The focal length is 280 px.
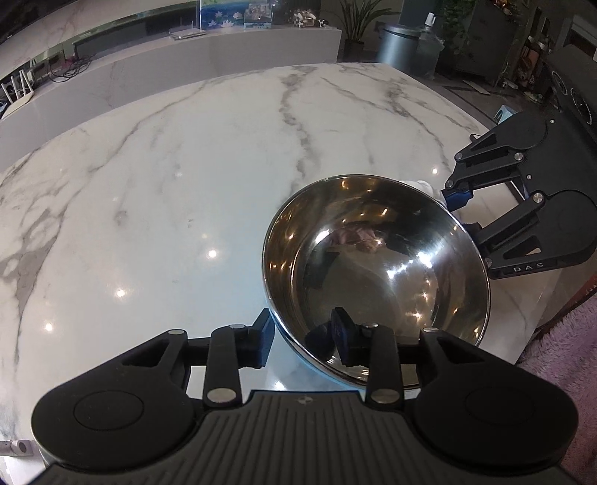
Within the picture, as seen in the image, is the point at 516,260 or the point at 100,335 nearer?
the point at 516,260

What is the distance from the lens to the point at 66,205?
22.2 cm

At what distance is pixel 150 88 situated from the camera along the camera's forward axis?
102.3 centimetres

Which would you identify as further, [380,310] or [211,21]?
[211,21]

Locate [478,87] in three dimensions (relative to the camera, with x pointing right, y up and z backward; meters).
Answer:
(1.799, 1.673, -2.099)

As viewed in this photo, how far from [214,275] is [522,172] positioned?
0.237 metres

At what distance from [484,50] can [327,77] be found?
284.1cm

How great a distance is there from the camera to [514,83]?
2.663 m

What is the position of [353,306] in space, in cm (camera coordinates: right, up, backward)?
(3.1, -3.7, -17.3)

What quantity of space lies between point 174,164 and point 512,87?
449.4 cm

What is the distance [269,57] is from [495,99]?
2.329 meters

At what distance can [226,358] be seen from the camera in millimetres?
78

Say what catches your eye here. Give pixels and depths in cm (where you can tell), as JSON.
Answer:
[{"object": "shiny steel bowl", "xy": [377, 269], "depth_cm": 18.6}, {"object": "marble table", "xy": [168, 187], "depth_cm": 25.0}, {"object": "pink fluffy fabric", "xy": [571, 354]}, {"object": "white counter", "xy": [224, 56], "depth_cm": 110.0}]

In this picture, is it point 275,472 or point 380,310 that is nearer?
point 275,472

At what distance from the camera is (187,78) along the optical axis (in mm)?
1094

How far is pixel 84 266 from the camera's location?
18.9 centimetres

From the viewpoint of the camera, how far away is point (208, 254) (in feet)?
0.694

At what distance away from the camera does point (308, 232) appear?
6.37 inches
